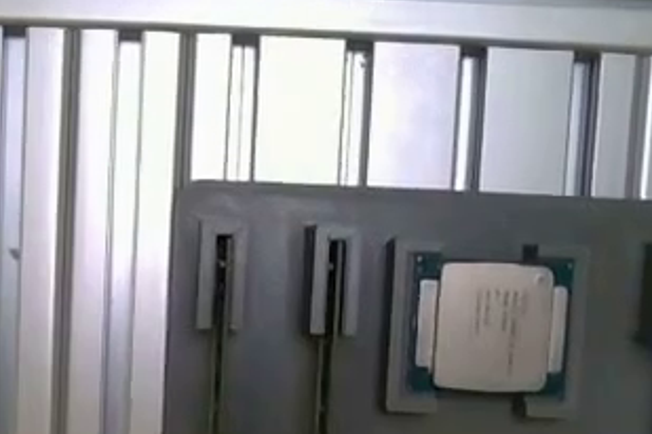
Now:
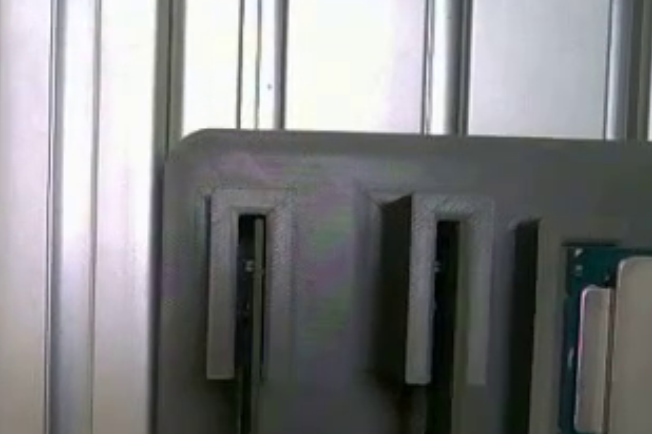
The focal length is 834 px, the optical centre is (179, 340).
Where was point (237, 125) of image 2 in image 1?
[223, 176]
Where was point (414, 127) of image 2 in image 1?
[333, 179]
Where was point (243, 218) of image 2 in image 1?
[219, 236]
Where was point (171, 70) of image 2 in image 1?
[183, 141]
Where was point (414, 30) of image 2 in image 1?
[333, 119]
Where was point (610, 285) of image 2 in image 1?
[438, 279]
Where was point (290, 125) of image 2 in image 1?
[256, 176]
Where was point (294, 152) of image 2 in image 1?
[254, 195]
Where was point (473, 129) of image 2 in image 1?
[370, 180]
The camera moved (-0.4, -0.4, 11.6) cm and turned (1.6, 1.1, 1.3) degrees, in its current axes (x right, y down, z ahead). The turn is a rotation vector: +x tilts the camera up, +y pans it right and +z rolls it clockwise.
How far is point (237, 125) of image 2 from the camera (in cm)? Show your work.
Match in image 1: (223, 176)
Lens distortion: small
Without the rotation = (223, 176) rotated by (-1.6, -1.1, -1.3) degrees = (203, 199)
Disparity in y = 199 - 125 = 74 px
Pixels from centre = 199 - 340 = -141 px
Depth = (focal length * move down - pixels from centre * move ahead) / disparity = (834 * (-0.4) - (-141) * 11.6) / 74 = (-333.6 - (-1635.6)) / 74 = 1302 / 74 = 17.6 cm
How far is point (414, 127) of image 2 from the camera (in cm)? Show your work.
Match in image 1: (333, 179)
Lens distortion: small
Without the rotation = (333, 179) rotated by (-1.6, -1.1, -1.3) degrees = (312, 200)
Disparity in x = 312 - 414 = -102 px
Pixels from centre = 312 - 179 = 133 px
Depth = (focal length * move right - pixels from centre * move ahead) / disparity = (834 * (-0.4) - 133 * 11.6) / (-102) = (-333.6 - 1542.8) / (-102) = -1876.4 / (-102) = 18.4 cm
